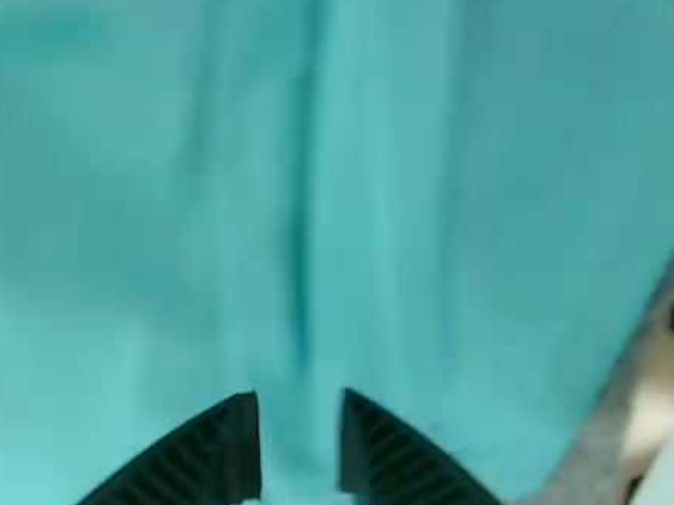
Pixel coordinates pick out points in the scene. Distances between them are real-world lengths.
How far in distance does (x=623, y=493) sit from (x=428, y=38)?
119mm

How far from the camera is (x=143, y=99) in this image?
145 mm

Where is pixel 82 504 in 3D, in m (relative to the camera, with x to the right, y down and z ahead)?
(-0.036, 0.036, 0.094)

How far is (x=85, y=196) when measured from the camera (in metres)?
0.15

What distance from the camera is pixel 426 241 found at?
154 mm

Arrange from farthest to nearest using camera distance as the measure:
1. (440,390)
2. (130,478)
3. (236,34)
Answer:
1. (440,390)
2. (236,34)
3. (130,478)

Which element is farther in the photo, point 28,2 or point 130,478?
point 28,2

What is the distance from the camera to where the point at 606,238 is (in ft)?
0.51

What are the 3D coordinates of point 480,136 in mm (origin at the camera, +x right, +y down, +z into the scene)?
(30, -24, 149)

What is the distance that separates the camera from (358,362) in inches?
6.39

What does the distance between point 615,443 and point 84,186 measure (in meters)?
0.14

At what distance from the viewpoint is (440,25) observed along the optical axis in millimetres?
143

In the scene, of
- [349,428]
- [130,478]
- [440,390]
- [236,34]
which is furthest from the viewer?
[440,390]

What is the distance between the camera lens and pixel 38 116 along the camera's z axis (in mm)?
145

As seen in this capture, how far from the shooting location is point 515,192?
15.2cm

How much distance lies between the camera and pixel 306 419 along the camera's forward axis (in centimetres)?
16.4

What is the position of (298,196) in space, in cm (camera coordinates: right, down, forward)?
(-0.8, -1.2, 15.1)

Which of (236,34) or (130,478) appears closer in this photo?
(130,478)

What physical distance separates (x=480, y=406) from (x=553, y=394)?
0.056 ft

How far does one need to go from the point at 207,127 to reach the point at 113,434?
0.262 ft
